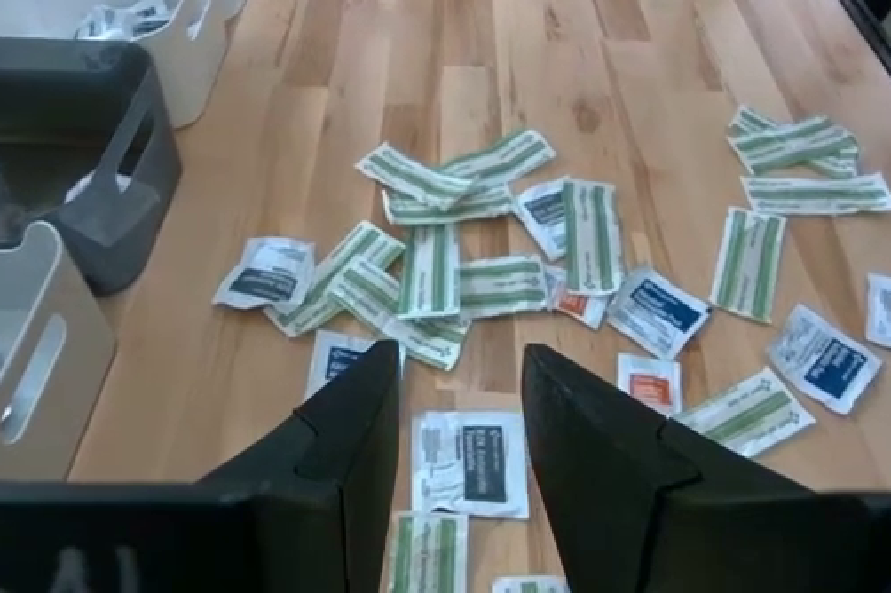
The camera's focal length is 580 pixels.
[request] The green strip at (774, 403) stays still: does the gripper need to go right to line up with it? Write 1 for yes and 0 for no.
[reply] 1
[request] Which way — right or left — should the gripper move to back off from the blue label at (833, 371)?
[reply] left
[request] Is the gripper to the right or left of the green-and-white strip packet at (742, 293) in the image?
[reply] left
